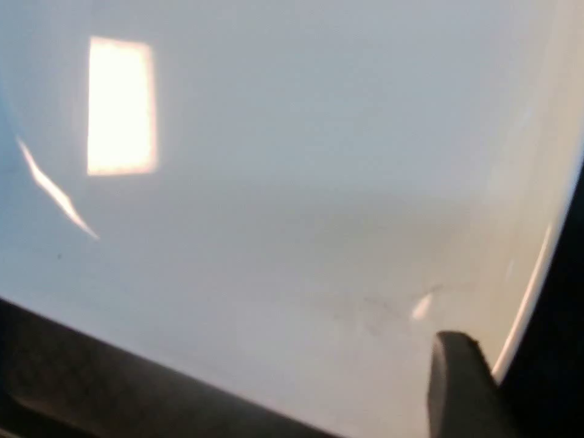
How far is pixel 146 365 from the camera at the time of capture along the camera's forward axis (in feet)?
0.735

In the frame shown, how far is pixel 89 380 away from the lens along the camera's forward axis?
9.55 inches

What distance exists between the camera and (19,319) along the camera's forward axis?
260 millimetres

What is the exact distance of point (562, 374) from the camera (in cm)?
14.9

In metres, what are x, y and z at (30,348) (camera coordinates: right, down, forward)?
(-0.119, 0.059, 0.259)

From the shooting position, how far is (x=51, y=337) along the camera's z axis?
0.822 ft

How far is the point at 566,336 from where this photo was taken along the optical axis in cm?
14.7

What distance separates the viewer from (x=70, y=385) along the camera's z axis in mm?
249

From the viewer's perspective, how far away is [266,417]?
0.197 meters

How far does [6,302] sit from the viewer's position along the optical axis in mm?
260
